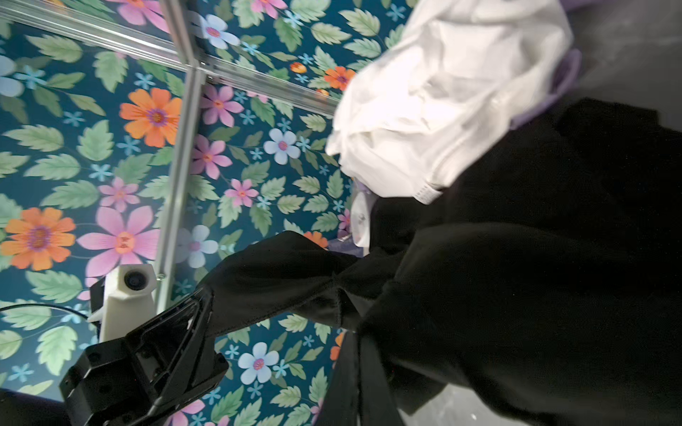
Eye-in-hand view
A string stretched from the spot at (439, 179) to the spot at (330, 70) would measure 16.3 inches.
Between the spot at (330, 70) and the spot at (155, 370), the greater distance from the camera belongs to the spot at (330, 70).
For the spot at (439, 179) versus the spot at (139, 249), the deeper object is the spot at (139, 249).
